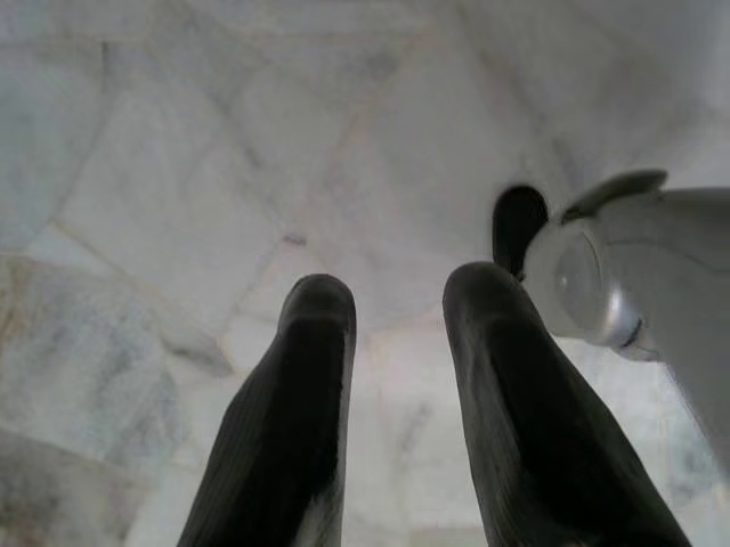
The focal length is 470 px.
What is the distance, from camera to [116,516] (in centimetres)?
80.1

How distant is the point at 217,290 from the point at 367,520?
0.419m

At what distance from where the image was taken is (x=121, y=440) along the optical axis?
2.503ft

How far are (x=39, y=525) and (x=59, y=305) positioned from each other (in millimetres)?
436

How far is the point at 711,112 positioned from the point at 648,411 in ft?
1.261

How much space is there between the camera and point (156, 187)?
0.669 metres

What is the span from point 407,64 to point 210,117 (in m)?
0.280

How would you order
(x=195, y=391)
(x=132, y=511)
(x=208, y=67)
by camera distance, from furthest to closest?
(x=132, y=511), (x=195, y=391), (x=208, y=67)

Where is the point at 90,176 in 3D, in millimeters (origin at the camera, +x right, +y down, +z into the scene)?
(-411, -144, 685)

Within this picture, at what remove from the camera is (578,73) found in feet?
1.889

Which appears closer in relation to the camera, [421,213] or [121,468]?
[421,213]

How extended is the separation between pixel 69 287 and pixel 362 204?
1.595 feet

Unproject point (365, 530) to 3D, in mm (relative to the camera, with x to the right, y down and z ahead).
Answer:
(-4, 399, 715)

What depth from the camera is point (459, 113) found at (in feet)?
1.930

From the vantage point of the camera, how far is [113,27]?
2.129ft

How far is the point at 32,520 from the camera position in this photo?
843 mm

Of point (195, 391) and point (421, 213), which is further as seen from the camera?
point (195, 391)

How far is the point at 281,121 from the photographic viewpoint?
62.4 centimetres

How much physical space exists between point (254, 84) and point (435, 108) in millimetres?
248

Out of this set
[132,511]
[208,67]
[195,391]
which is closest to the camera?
[208,67]

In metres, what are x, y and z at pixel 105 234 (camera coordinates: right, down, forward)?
(-0.396, -0.058, 0.697)

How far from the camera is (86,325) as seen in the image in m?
0.732

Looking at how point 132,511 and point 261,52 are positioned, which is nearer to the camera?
point 261,52
